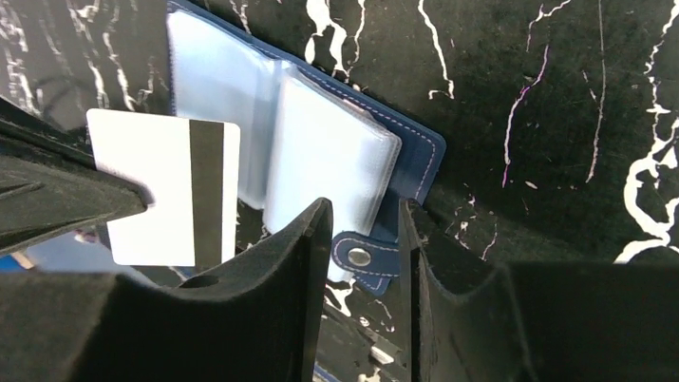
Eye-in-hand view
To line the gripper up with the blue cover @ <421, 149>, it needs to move 2.3 cm right.
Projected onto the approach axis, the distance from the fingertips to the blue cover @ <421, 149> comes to 2.7 cm.
